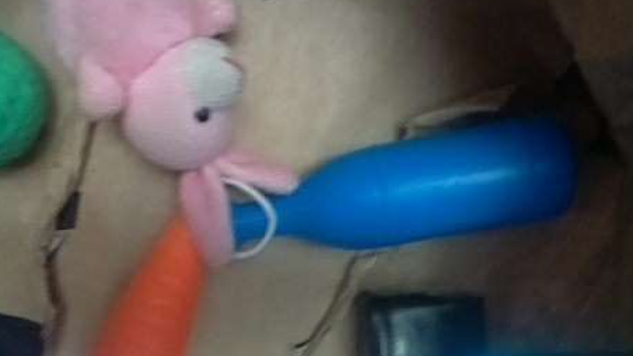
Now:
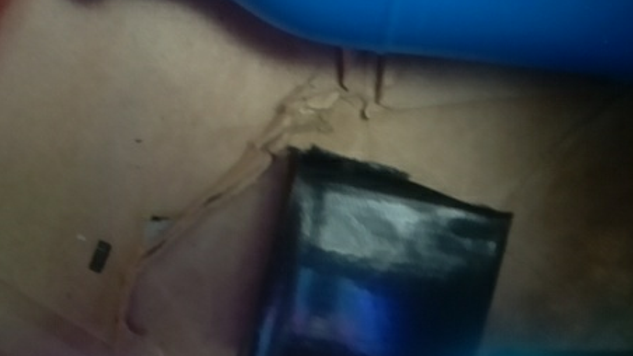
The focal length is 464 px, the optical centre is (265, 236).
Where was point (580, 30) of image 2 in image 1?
[483, 220]
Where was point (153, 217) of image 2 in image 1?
[295, 346]
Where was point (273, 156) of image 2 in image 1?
[352, 299]
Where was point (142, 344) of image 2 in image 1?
out of view
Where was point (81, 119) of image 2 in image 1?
[247, 307]
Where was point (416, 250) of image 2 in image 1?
[439, 333]
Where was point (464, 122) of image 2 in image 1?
[449, 246]
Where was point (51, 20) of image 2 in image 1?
[221, 266]
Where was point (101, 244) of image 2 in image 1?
out of view
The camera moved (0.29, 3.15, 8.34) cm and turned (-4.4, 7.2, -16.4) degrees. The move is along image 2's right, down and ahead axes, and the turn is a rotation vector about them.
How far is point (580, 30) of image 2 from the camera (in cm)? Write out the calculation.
In image 1: (483, 220)
Lens distortion: too large to triangulate
Estimated depth ≈ 6.5 cm
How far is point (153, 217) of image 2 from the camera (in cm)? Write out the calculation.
In image 1: (295, 346)
Lens distortion: small
With the camera's turn undone = (295, 346) rotated by (4.4, -7.2, 16.4) degrees = (210, 305)
Shift in y = 305 - 217 = 88 px
Pixels from centre = 305 - 236 = 69 px
Depth = (focal length * move down - pixels from centre * move ahead) / shift = (464 * 3.15 - 69 * 8.34) / 88 = (1461.6 - 575.46) / 88 = 886.14 / 88 = 10.1 cm
